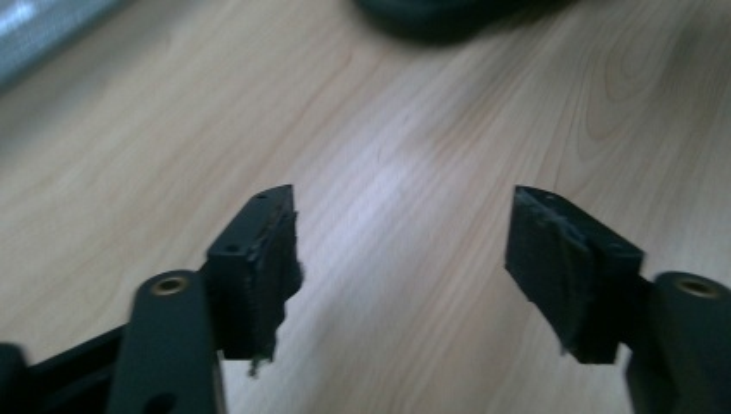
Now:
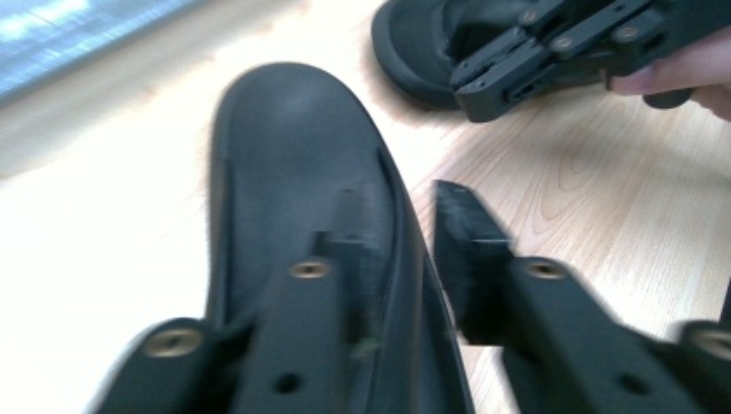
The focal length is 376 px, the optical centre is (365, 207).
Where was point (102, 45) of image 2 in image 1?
[50, 44]
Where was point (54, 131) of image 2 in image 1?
[7, 140]
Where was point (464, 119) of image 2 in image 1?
[471, 40]
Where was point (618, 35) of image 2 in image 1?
moved
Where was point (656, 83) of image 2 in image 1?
moved
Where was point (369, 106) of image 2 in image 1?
[350, 50]
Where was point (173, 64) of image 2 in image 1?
[128, 50]
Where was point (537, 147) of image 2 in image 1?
[569, 57]
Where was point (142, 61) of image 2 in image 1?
[96, 53]
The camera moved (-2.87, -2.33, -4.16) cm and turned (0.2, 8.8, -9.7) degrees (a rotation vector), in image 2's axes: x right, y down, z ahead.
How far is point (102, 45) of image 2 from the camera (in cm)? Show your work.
In image 1: (50, 44)
Lens distortion: small
Without the rotation = (50, 44) rotated by (-0.2, -8.8, 9.7) degrees = (-23, -43)
Disparity in x = -23 - 102 = -125 px
Pixels from centre = -23 - 365 = -388 px
Depth = (focal length × move right - pixels from centre × move ahead) / disparity = (376 × (-2.87) - (-388) × (-4.16)) / (-125) = (-1079.12 - 1614.08) / (-125) = -2693.2 / (-125) = 21.5 cm
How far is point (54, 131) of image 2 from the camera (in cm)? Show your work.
In image 1: (7, 140)
Lens distortion: small
Without the rotation = (7, 140) rotated by (-0.2, -8.8, 9.7) degrees = (-101, 54)
Disparity in x = -101 - 54 = -155 px
Pixels from centre = -101 - 365 = -466 px
Depth = (focal length × move right - pixels from centre × move ahead) / disparity = (376 × (-2.87) - (-466) × (-4.16)) / (-155) = (-1079.12 - 1938.56) / (-155) = -3017.68 / (-155) = 19.5 cm
